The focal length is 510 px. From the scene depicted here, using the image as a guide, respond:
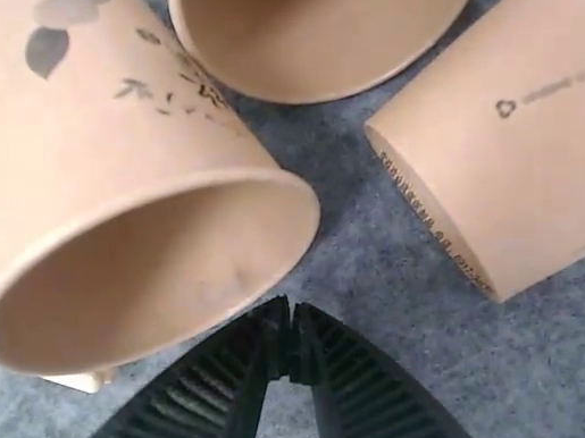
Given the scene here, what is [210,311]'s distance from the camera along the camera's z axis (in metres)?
0.146

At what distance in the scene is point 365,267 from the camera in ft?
0.484

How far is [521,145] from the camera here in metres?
0.095

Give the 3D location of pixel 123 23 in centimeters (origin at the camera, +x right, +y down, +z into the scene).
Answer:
(-3.7, -4.3, 11.7)

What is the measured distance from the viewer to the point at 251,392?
0.326 feet

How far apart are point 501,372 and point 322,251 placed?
0.060 m

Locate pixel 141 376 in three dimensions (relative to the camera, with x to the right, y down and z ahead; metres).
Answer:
(-0.044, 0.046, 0.151)

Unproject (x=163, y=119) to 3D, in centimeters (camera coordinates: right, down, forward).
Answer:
(-2.4, -1.8, 9.7)

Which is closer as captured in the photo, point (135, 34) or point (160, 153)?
point (160, 153)

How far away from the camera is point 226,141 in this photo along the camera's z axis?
100mm

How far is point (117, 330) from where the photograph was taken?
0.443 feet

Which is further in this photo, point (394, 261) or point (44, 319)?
point (394, 261)

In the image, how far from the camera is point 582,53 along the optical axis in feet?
0.304

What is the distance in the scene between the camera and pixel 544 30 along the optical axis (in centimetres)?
9.7

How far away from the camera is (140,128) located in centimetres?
9.4

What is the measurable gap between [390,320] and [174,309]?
0.061m

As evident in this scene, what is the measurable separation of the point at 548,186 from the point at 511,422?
0.071 metres

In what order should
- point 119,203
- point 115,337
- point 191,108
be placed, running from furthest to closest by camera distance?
point 115,337
point 191,108
point 119,203

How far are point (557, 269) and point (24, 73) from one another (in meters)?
0.115

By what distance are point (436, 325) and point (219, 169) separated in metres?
0.082

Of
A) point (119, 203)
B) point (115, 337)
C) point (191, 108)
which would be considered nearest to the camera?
point (119, 203)

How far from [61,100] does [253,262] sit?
0.068m

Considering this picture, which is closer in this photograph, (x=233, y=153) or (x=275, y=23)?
(x=233, y=153)
